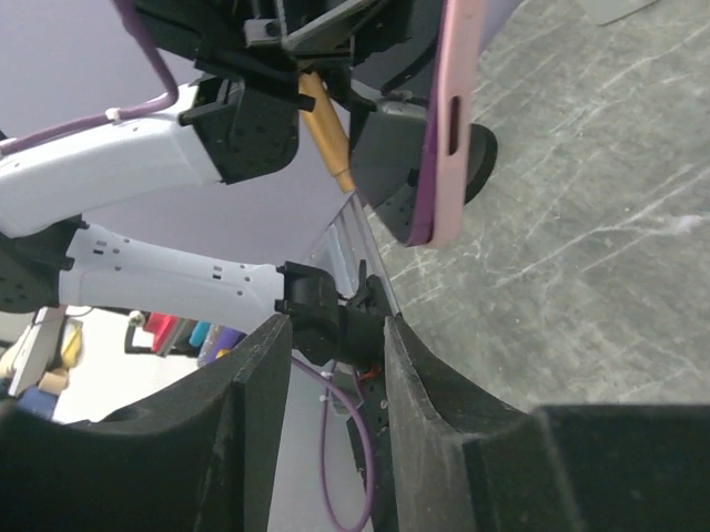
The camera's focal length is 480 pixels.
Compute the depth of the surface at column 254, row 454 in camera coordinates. 9.1 cm
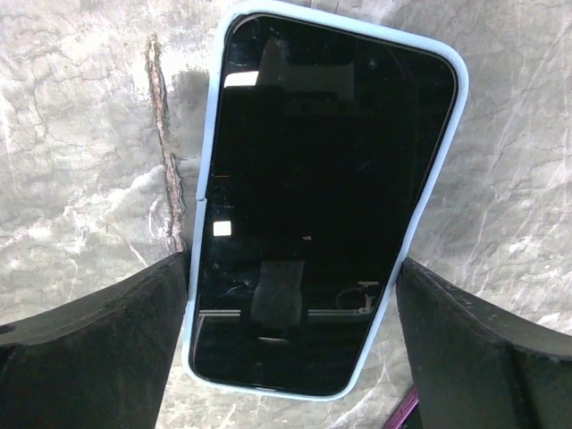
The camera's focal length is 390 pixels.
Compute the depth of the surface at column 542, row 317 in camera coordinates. 16.4 cm
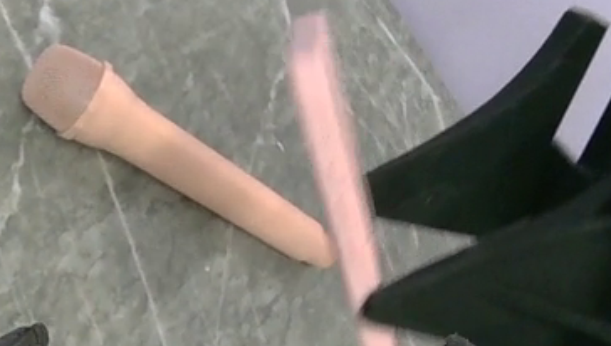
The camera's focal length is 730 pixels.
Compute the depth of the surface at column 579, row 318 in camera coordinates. 23.2 cm
